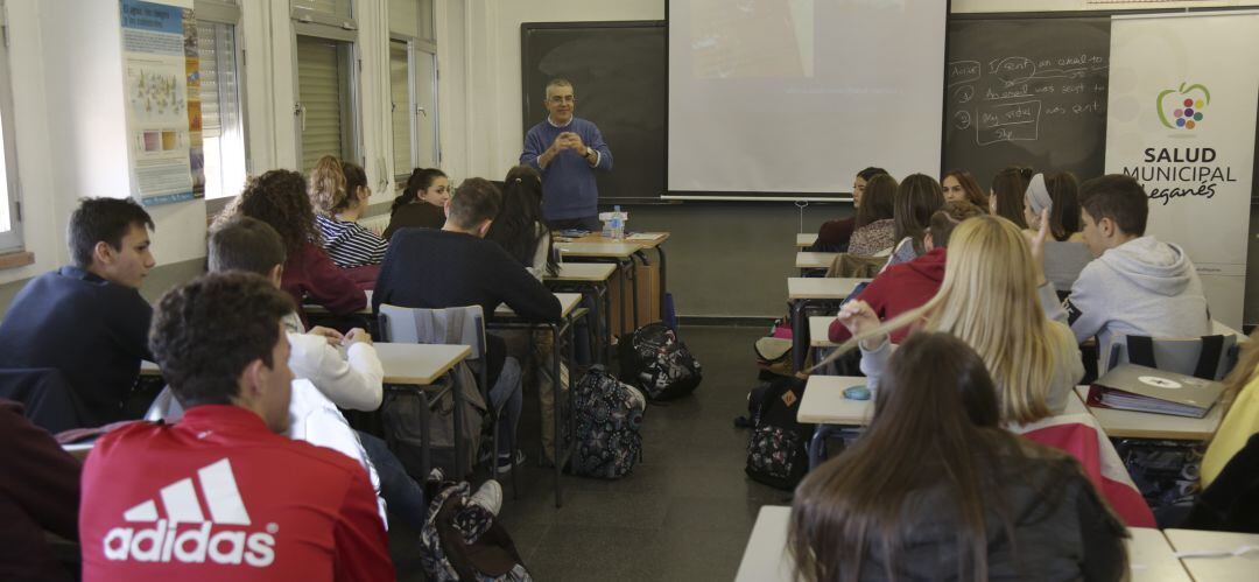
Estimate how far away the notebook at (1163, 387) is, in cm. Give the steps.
Edge pixels: (1094, 382), (1218, 400)
True size ≈ 34.0 cm
Size in pixels = √((1218 - 1094)² + (400 - 382)²) = 125 px
Focal length ≈ 1140 px
Distance from the camera = focal length × true size / size in pixels = 1140 × 34.0 / 125 = 310.1 cm
